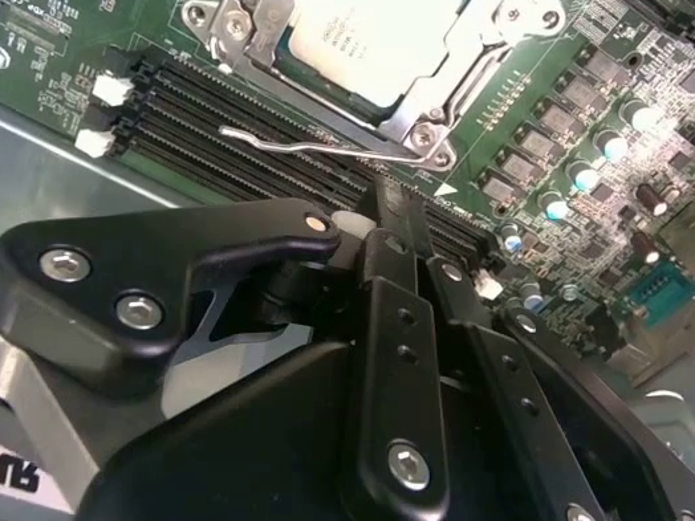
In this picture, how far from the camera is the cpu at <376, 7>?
15.2 centimeters
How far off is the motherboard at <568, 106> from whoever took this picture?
17.4 centimeters
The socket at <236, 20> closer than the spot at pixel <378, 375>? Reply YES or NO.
NO
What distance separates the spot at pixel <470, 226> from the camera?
20.3 centimeters
